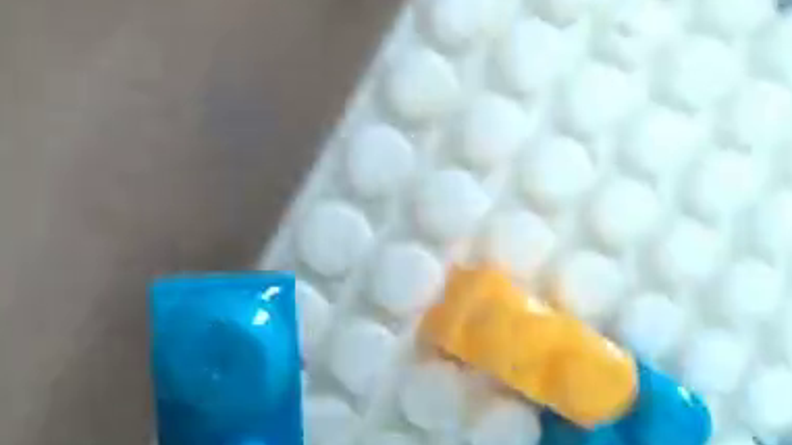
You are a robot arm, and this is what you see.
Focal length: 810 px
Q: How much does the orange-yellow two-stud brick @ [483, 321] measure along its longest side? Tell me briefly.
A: About 72 mm, I think.
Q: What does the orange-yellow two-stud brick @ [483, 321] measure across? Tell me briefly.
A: About 29 mm, judging by the image.
